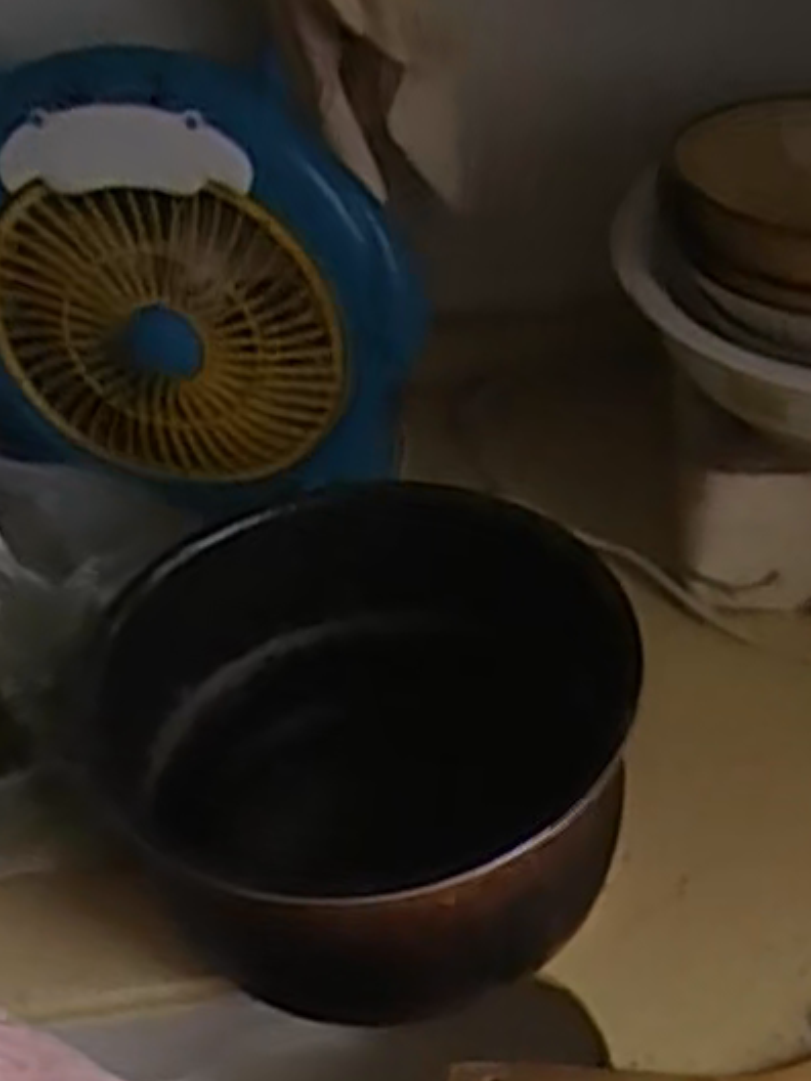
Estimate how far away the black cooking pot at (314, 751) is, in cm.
66.6
